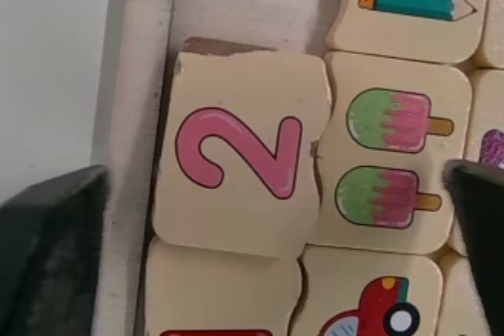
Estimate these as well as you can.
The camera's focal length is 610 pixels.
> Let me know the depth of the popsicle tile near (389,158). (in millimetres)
It's about 110 mm away.
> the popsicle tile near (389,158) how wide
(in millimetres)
I'd estimate 24 mm.
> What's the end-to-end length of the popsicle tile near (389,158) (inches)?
It measures roughly 1.4 in.
